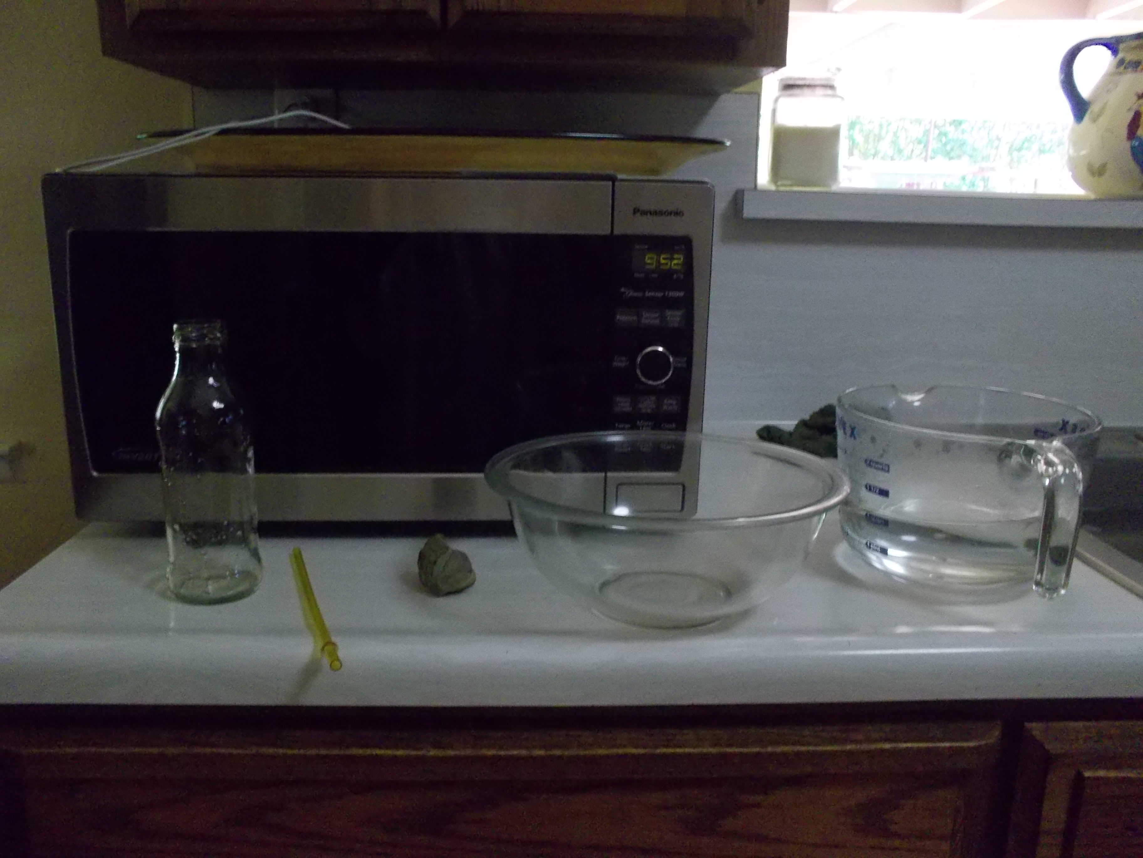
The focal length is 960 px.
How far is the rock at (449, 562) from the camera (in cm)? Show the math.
Endpoints: (439, 533), (439, 595)
Real size ≈ 4.6 cm
Apparent size = 595 − 533 = 62 px
Distance = focal length × real size ÷ apparent size = 960 × 4.6 ÷ 62 = 71.2 cm
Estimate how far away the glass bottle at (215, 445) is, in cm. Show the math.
Endpoints: (192, 321), (215, 603)
Real size ≈ 20.4 cm
Apparent size = √((215 − 192)² + (603 − 321)²) = 283 px
Distance = focal length × real size ÷ apparent size = 960 × 20.4 ÷ 283 = 69.2 cm
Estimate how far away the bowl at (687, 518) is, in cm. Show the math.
Endpoints: (486, 481), (848, 481)
Real size ≈ 26.4 cm
Apparent size = 848 − 486 = 362 px
Distance = focal length × real size ÷ apparent size = 960 × 26.4 ÷ 362 = 70.0 cm
